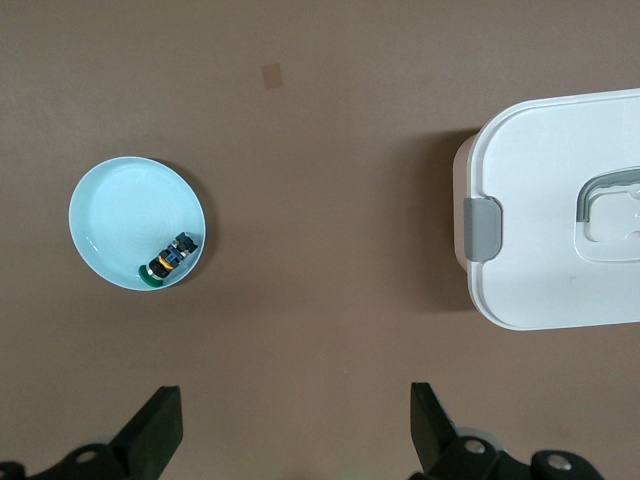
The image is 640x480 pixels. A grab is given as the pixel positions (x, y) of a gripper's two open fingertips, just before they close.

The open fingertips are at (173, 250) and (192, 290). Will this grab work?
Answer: No

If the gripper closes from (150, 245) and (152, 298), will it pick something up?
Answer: Yes

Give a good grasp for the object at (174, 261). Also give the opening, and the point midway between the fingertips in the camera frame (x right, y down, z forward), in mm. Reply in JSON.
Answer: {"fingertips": [[152, 250], [172, 290]], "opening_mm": 64, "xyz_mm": [-228, 37, 548]}

